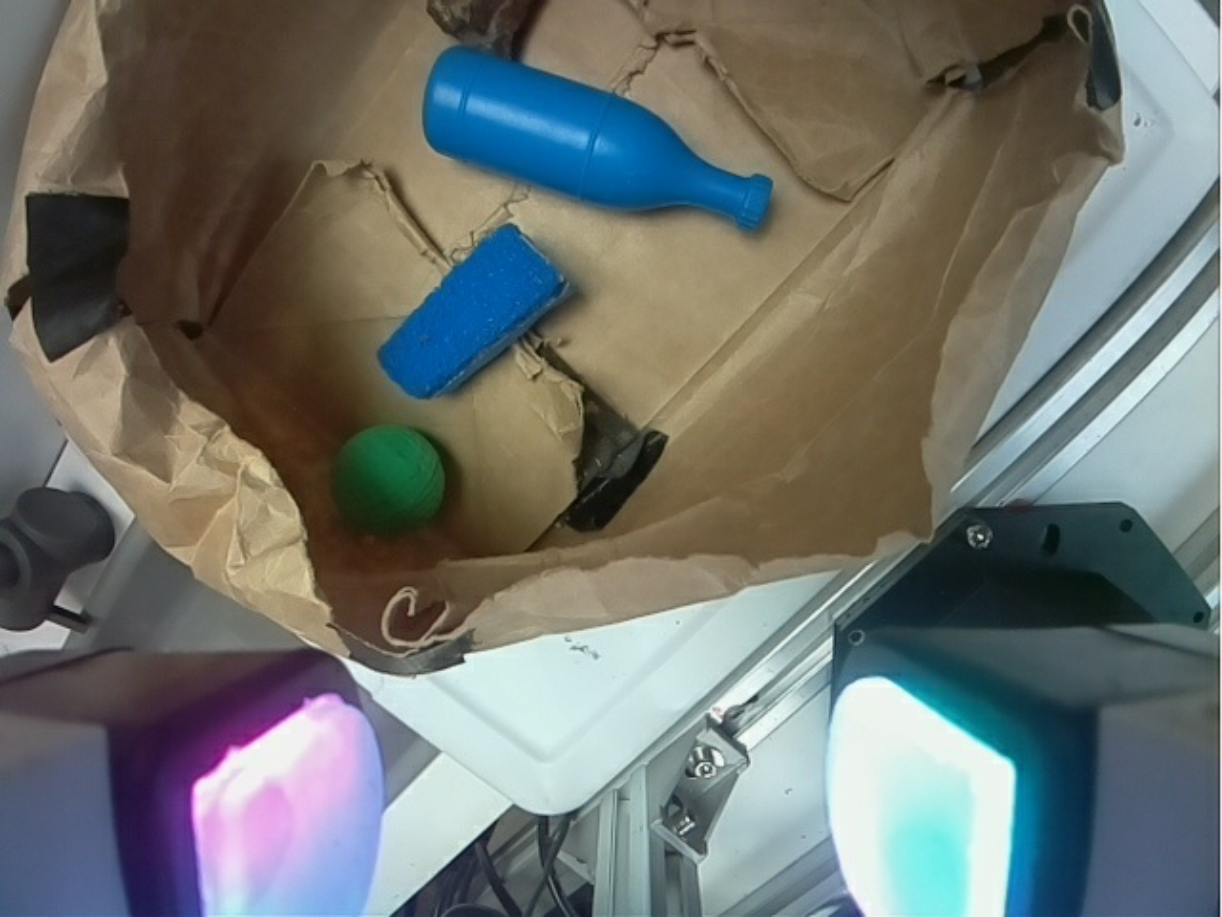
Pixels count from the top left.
distance from camera to the blue sponge, in inches? Return JSON. Answer: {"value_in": 7.8}
Can you estimate how wide the blue sponge actually is, in inches? Return JSON. Answer: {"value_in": 1.1}
Depth reading at the green ball, in inches? Return JSON. Answer: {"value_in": 8.5}
I'm wondering how far the blue sponge near [485, 304] is from the green ball near [388, 478]. I need it in inches. Return JSON. Answer: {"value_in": 2.7}
Edge to edge, how wide is the green ball, in inches? Return JSON. Answer: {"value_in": 1.5}
